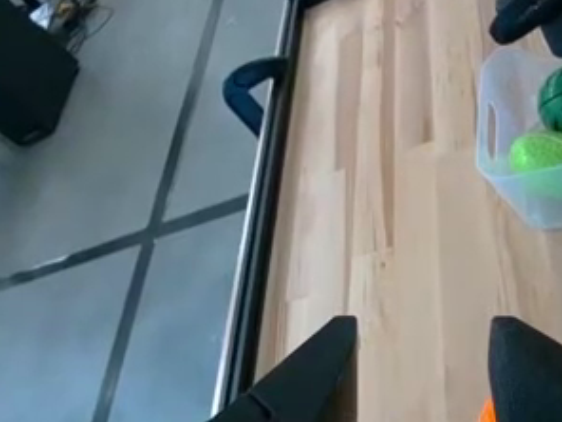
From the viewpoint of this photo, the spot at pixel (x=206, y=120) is 2.66 m away.
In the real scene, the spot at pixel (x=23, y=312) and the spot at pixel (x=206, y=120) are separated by 1.07 m, point to point.
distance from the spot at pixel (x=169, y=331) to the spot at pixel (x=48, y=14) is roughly 2.65 m
